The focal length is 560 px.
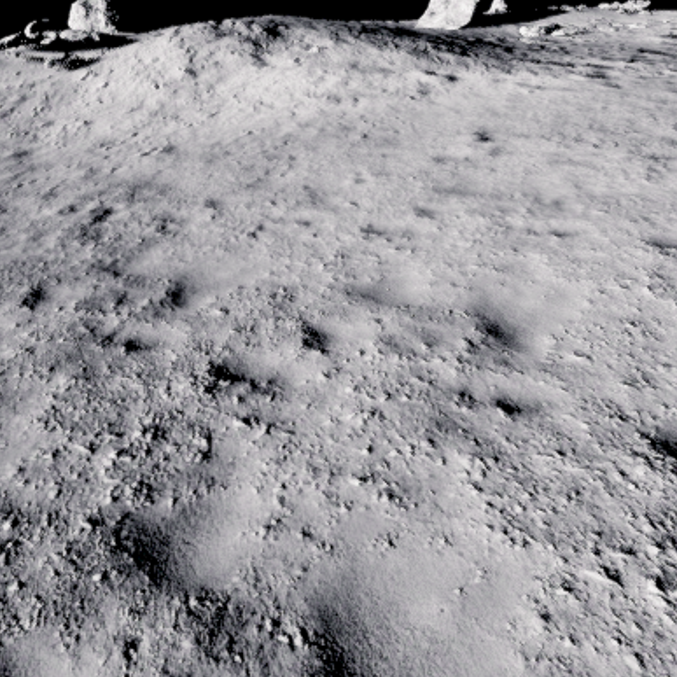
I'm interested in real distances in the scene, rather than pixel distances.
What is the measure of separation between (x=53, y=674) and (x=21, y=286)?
6.48 metres

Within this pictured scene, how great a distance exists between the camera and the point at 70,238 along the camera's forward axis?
33.1 feet

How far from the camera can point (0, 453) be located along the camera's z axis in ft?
15.9

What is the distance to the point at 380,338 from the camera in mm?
6033

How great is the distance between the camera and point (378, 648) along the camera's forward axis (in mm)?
2943

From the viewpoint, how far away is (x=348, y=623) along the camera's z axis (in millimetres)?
3099

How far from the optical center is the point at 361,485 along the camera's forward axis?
410 centimetres

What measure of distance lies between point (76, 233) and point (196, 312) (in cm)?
455

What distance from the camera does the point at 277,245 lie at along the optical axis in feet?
29.0

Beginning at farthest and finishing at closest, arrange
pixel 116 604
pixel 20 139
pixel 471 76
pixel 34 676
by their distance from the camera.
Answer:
1. pixel 471 76
2. pixel 20 139
3. pixel 116 604
4. pixel 34 676

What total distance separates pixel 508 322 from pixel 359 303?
1.79 m

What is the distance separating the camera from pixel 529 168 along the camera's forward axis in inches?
427

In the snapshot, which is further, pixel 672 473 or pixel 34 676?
pixel 672 473

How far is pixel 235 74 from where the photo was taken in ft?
76.9

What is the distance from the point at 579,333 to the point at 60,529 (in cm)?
499

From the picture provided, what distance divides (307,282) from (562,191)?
16.2ft

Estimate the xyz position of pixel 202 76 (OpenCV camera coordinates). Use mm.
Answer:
(-5089, -9819, 23281)

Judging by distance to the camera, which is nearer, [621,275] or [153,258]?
[621,275]

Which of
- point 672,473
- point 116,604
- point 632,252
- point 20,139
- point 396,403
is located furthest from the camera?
point 20,139

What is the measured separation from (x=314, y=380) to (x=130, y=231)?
6.16 metres

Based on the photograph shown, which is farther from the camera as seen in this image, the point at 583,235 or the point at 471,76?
the point at 471,76

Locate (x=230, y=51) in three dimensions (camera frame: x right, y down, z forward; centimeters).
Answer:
(-441, -1181, 2561)

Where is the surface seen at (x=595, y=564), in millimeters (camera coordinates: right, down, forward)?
(1615, 1418, 3251)
